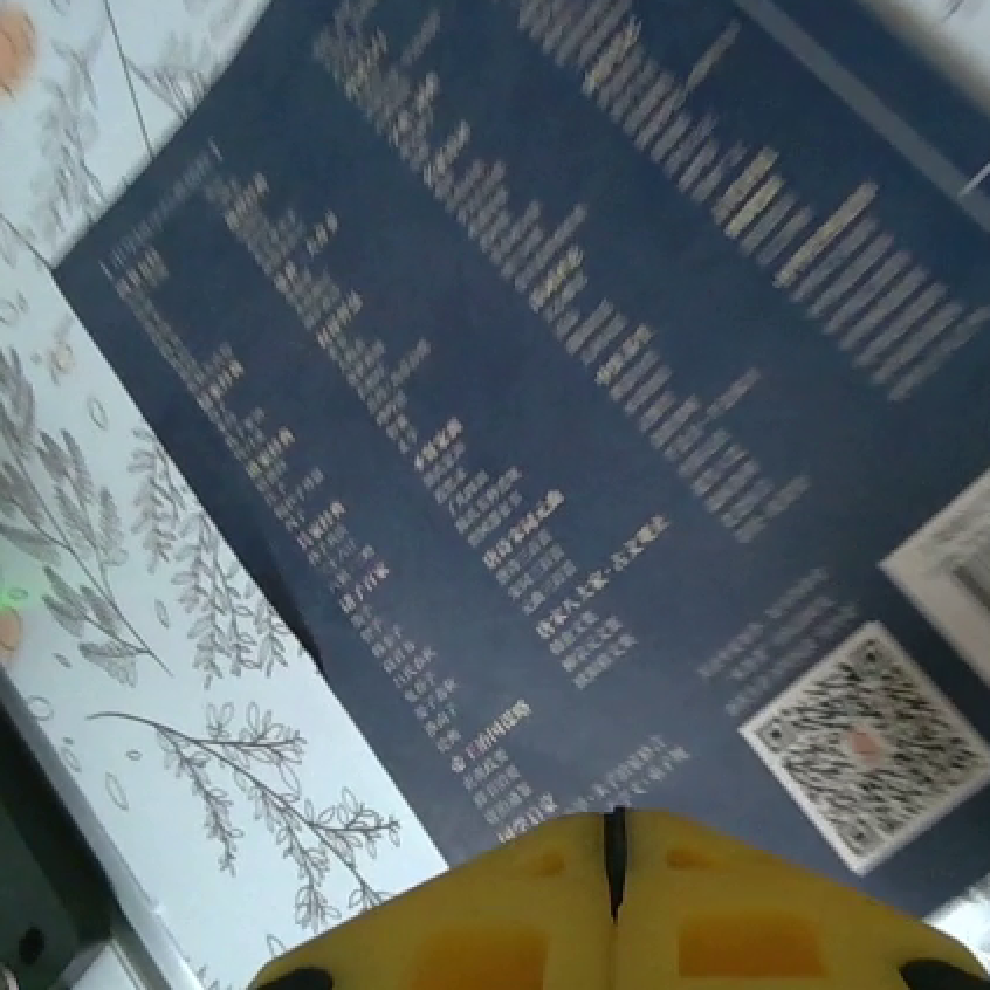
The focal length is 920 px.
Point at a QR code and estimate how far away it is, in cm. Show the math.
Pixel: (862, 740)
Endpoints: (809, 672), (932, 822)
Span in the image = sqrt((932 - 809)^2 + (822 - 672)^2) = 194 px
Actual span: about 2.5 cm
Depth = focal length * actual span / span in the image = 920 * 2.5 / 194 = 11.9 cm
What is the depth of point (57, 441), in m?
0.207
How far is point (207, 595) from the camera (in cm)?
18.7
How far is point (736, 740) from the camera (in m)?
0.131
